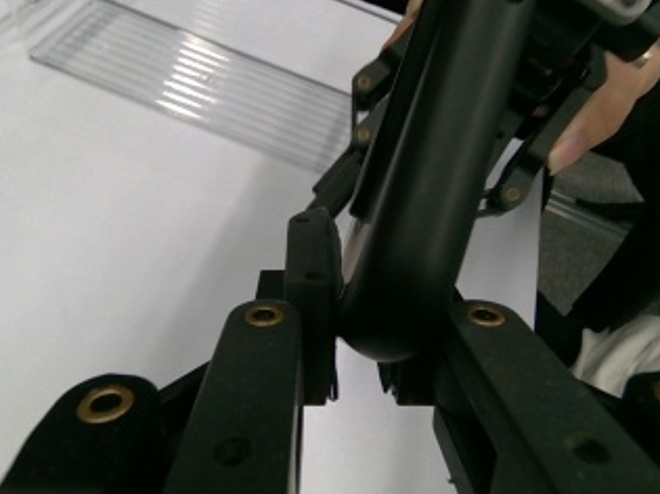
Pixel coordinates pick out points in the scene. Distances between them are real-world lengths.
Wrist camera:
The Euclidean distance from point (x=531, y=390) to point (x=552, y=317) measures 41.4 centimeters.
The depth of point (x=552, y=317) exceeds that of point (x=105, y=26) by 7.2 centimeters.
The vector from point (x=105, y=26) to point (x=612, y=323) has a length of 56.0 centimeters.
